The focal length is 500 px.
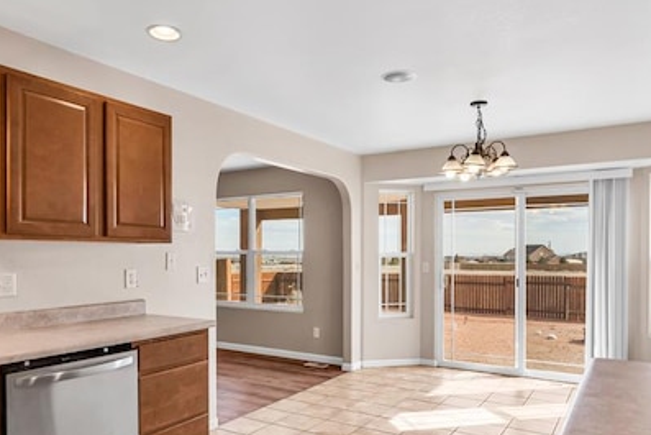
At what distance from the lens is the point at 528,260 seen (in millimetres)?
5479

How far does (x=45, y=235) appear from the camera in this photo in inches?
93.5

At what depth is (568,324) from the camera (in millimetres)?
5283

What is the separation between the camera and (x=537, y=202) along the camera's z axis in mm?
5468

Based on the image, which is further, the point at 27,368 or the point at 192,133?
the point at 192,133

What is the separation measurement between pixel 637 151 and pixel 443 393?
2745 millimetres

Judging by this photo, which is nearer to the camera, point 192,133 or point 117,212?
point 117,212

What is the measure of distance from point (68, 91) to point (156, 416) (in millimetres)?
1718

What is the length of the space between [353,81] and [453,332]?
351 cm

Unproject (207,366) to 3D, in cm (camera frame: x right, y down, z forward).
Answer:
(-69, 88, 285)

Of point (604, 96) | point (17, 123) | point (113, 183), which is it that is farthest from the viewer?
point (604, 96)

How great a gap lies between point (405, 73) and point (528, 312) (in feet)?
10.9

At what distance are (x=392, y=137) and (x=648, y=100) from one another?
2.08 meters

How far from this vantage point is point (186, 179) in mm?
3556

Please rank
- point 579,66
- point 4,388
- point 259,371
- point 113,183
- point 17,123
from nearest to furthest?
point 4,388 → point 17,123 → point 113,183 → point 579,66 → point 259,371

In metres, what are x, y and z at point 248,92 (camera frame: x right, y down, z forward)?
(-0.56, -0.88, 3.66)

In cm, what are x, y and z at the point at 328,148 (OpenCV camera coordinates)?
(2, -71, 536)

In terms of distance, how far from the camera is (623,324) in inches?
193

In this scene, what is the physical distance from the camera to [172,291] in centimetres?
342

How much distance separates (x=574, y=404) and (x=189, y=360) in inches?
77.2

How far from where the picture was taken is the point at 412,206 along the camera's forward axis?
19.9ft

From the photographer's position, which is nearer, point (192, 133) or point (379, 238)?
point (192, 133)

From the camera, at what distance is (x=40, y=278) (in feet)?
8.68
